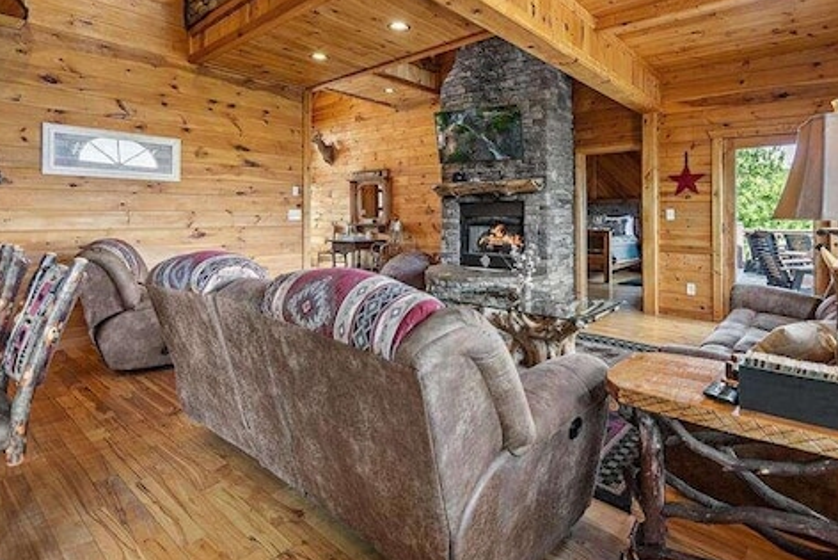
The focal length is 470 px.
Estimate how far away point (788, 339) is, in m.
1.413
